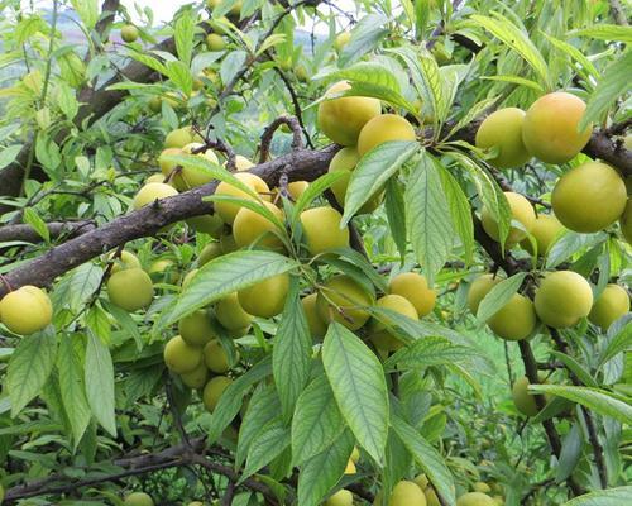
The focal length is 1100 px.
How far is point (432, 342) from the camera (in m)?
0.690
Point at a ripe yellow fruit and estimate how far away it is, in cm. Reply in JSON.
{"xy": [589, 197], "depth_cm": 67.5}
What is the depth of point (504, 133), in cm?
70.2
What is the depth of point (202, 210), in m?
0.784
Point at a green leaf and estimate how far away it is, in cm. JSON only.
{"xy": [292, 352], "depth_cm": 68.0}
